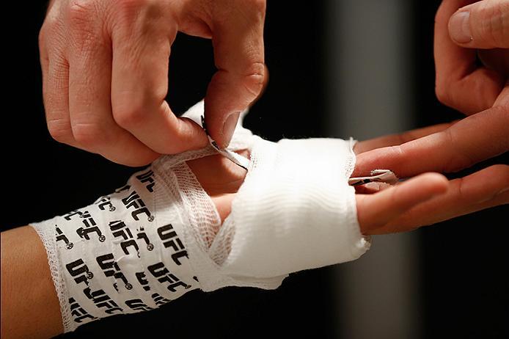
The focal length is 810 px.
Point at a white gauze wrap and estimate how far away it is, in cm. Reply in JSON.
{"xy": [193, 237], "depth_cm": 48.6}
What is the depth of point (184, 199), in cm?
50.0
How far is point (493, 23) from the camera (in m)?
0.546
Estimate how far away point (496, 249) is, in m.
0.702
